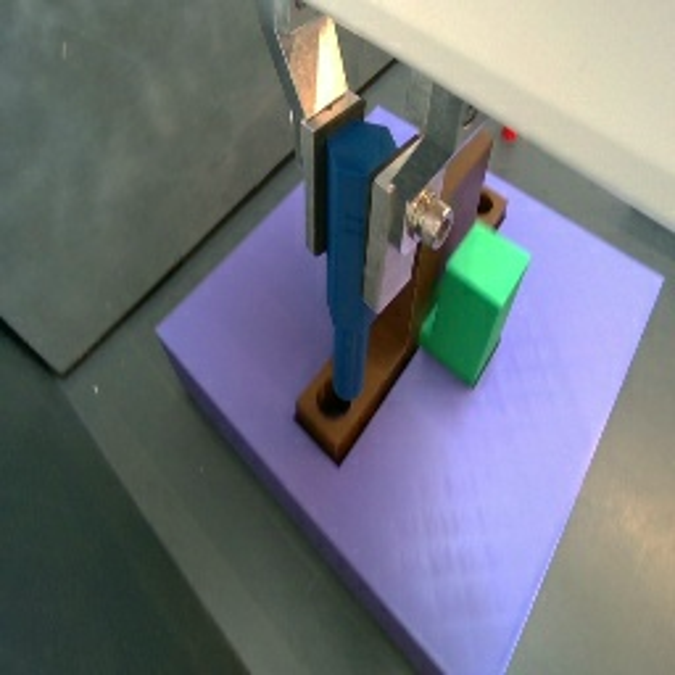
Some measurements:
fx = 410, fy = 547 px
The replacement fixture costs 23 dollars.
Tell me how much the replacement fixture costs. The replacement fixture costs 23 dollars.
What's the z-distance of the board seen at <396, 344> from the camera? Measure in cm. 23.4 centimeters.
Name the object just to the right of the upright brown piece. A green block.
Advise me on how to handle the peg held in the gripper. Keep it upright and lower it gently.
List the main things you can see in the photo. A metal gripper, a blue peg, a brown piece with holes, a green block and a purple slab are in view.
